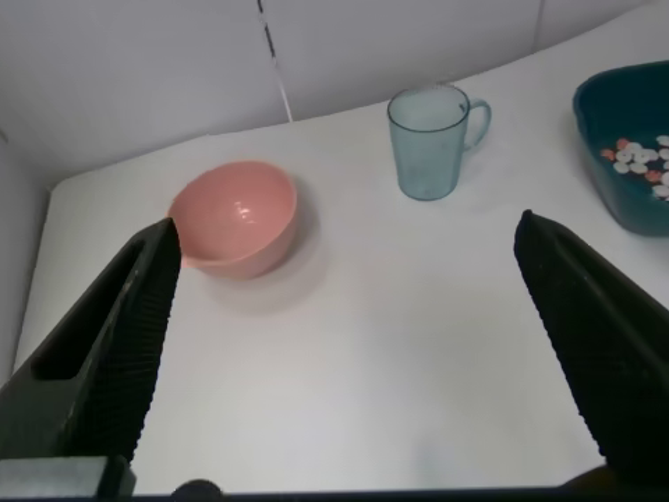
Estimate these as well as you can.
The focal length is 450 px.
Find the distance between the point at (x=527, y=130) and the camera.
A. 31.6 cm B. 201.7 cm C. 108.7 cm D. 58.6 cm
D
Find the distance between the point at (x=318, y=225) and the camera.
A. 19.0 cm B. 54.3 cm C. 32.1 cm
B
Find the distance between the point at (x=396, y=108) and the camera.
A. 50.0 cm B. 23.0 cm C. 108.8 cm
A
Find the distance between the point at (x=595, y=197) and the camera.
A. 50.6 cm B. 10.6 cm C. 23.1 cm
A
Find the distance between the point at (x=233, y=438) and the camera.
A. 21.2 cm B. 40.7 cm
B
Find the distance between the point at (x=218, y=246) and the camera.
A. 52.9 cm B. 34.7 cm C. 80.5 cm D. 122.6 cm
A
